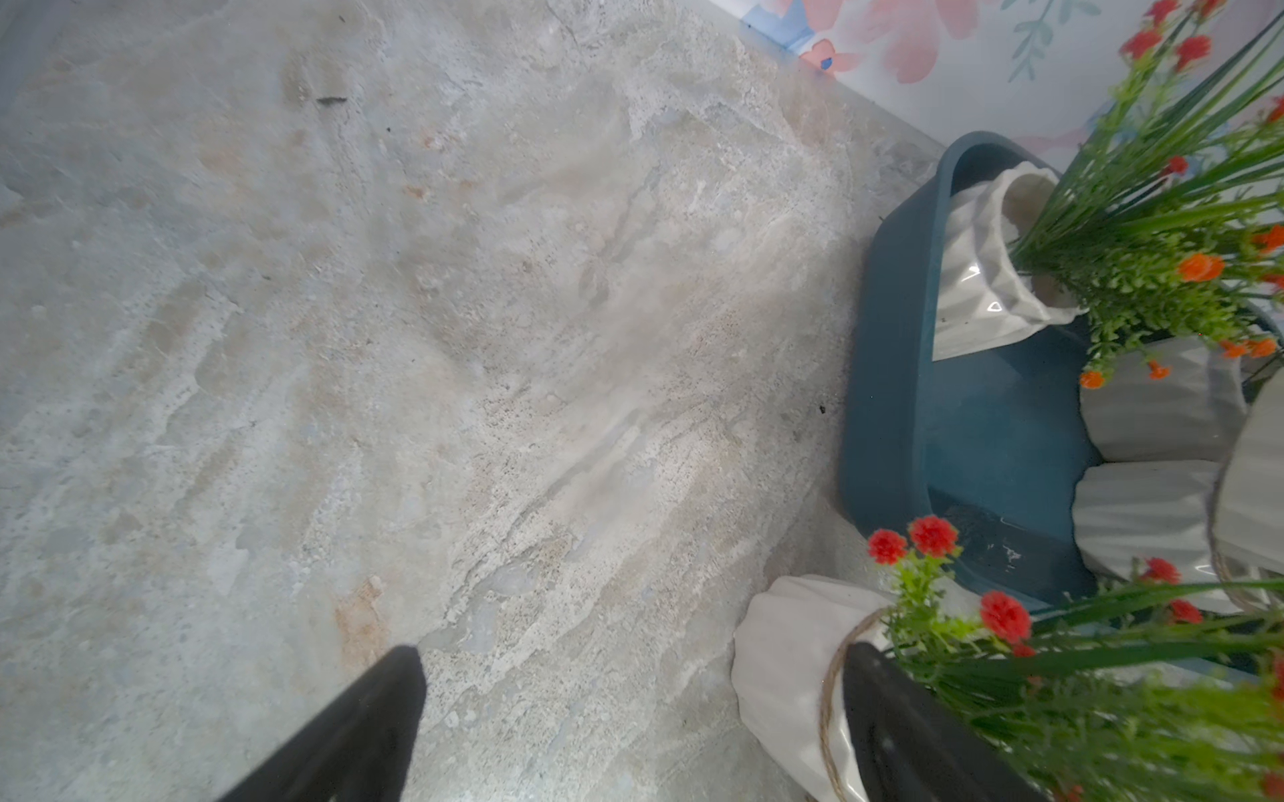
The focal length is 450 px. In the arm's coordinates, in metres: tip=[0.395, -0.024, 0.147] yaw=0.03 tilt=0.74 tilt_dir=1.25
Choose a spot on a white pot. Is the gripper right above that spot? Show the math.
White pot: at (992, 307)
Where the gripper would land: (551, 577)
Offset right in the image: about 0.228 m
Offset up in the image: about 0.131 m
Image right, in the arm's axes = (cos(yaw), sin(yaw)) = (cos(0.03), sin(0.03)) = (1.000, 0.030)
Image up, in the arm's axes = (-sin(yaw), cos(yaw)) = (-0.030, 1.000)
Move = offset right * image right + offset up * image up = 0.228 * (1.000, 0.030) + 0.131 * (-0.030, 1.000) = (0.224, 0.138) m
Goal = tip + move = (0.395, -0.024) + (0.224, 0.138) = (0.619, 0.114) m
Distance to move = sqrt(0.224^2 + 0.138^2) = 0.263 m
Lined up (within 0.02 m)? 0.263 >= 0.02, so no
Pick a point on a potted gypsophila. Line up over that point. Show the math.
Potted gypsophila: at (1099, 733)
Where the gripper would land: (551, 577)
Offset right in the image: about 0.116 m
Offset up in the image: about -0.022 m
Image right, in the arm's axes = (cos(yaw), sin(yaw)) = (cos(0.03), sin(0.03)) = (1.000, 0.030)
Image up, in the arm's axes = (-sin(yaw), cos(yaw)) = (-0.030, 1.000)
Move = offset right * image right + offset up * image up = 0.116 * (1.000, 0.030) + (-0.022) * (-0.030, 1.000) = (0.117, -0.019) m
Goal = tip + move = (0.395, -0.024) + (0.117, -0.019) = (0.512, -0.043) m
Distance to move = sqrt(0.117^2 + (-0.019)^2) = 0.119 m
Lined up already (within 0.02 m)? 0.119 >= 0.02, so no
